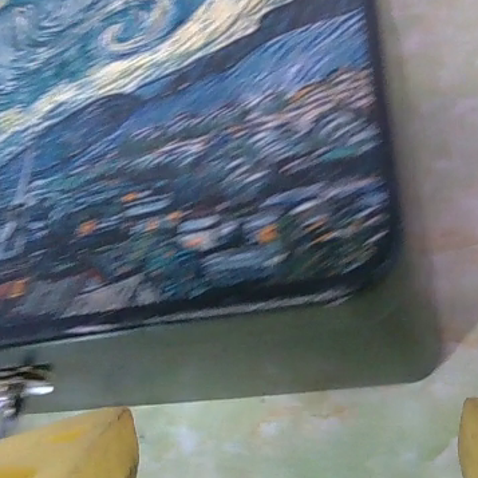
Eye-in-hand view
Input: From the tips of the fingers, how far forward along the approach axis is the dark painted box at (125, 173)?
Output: 57 mm.
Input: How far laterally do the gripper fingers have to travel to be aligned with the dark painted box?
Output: 43 mm left.
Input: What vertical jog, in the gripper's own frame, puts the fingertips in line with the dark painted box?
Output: 28 mm up.
